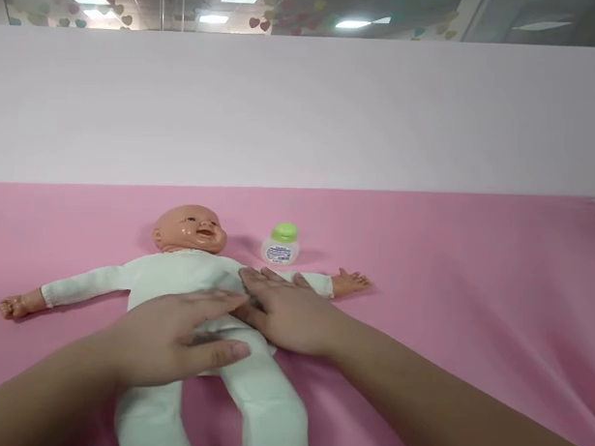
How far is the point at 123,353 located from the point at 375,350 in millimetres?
225

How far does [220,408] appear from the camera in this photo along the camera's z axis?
0.31 m

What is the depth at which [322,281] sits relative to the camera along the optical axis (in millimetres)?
495

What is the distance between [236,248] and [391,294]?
0.812 feet

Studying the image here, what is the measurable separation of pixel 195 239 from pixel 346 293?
0.793ft

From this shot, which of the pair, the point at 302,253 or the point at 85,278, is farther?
the point at 302,253

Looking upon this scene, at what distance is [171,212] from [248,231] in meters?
0.20

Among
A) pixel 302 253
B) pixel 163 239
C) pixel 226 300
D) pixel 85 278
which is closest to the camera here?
pixel 226 300

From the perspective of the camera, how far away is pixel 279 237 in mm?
516

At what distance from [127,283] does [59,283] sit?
0.09m

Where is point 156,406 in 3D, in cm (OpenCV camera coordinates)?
(-11.6, 20.7, 25.4)

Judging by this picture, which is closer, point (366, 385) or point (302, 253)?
point (366, 385)

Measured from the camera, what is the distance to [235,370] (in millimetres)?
291

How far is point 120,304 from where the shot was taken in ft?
1.23

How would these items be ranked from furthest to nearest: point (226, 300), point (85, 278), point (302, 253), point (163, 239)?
point (302, 253) → point (163, 239) → point (85, 278) → point (226, 300)

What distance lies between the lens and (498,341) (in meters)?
0.52

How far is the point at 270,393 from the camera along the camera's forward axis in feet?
0.95

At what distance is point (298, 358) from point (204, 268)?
0.17m

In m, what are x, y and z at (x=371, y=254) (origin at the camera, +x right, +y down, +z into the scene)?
(0.120, 0.072, 0.643)

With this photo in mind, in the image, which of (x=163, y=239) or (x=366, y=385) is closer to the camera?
(x=366, y=385)

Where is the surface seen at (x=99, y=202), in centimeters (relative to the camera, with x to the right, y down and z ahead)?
(-45.1, -6.0, 62.4)

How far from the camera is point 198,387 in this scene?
0.33 m

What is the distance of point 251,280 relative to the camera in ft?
1.40
